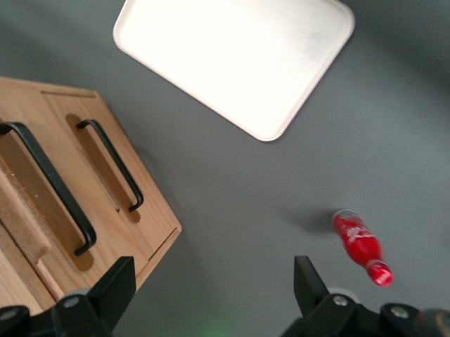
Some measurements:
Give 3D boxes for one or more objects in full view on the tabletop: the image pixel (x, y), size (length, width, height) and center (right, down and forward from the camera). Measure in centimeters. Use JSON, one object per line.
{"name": "red coca-cola bottle", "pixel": [361, 245], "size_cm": [4.4, 4.1, 18.7], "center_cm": [22.0, 11.7, 44.9]}

